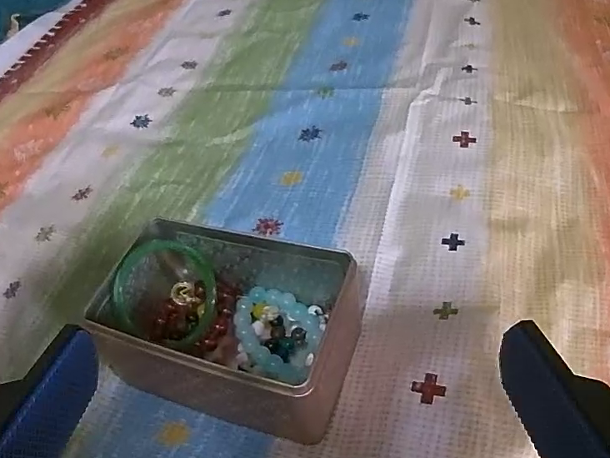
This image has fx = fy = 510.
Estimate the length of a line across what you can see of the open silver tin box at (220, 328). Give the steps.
True span: about 11.1 cm
Edges: (196, 411), (249, 234)
Span in pixels = sqrt((249 - 196)^2 + (411 - 234)^2) = 185 px
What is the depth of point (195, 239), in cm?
32.1
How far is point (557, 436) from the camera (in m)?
0.082
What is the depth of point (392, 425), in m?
0.259
